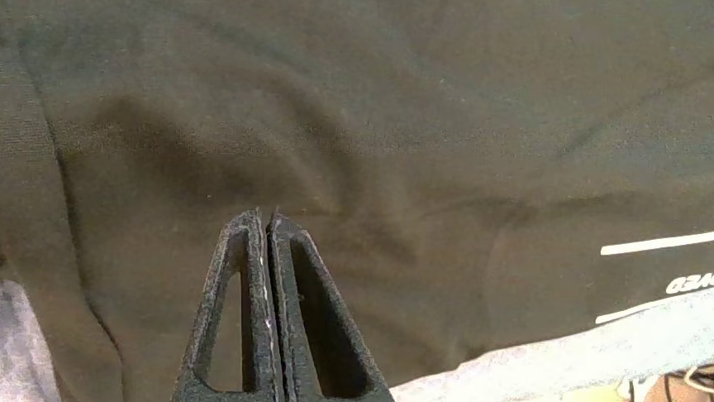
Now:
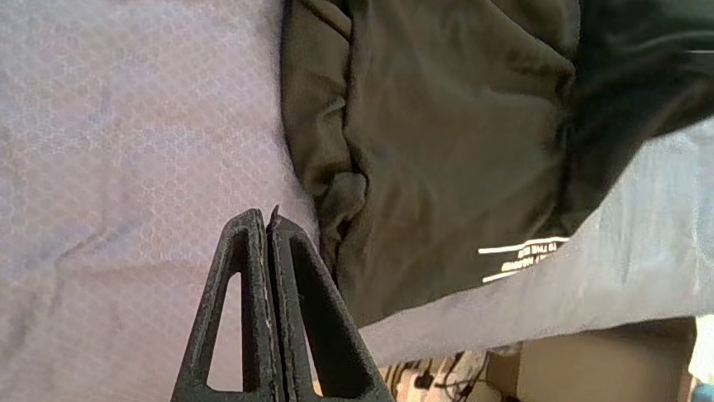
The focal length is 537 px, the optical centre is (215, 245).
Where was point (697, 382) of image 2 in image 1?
out of view
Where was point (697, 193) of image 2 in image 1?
out of view
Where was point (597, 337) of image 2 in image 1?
out of view
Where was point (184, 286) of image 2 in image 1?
hidden
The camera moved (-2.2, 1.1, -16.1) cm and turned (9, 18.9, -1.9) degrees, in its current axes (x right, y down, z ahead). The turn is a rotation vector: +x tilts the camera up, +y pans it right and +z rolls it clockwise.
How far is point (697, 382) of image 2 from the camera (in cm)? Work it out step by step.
Same point in image 1: out of view, so can't triangulate
Estimated depth ≈ 106.4 cm
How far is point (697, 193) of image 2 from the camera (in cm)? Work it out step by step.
Same point in image 1: out of view, so can't triangulate
Estimated depth ≈ 70.6 cm
